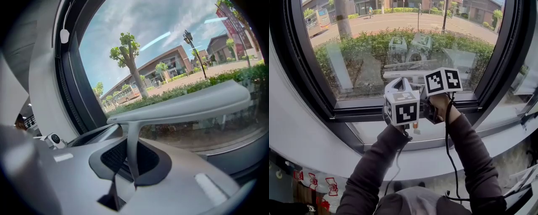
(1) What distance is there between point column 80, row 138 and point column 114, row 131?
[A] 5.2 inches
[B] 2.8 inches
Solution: B
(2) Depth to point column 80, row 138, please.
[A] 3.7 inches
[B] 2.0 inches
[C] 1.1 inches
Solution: A
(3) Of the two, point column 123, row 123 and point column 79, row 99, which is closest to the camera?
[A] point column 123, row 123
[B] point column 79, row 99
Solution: A
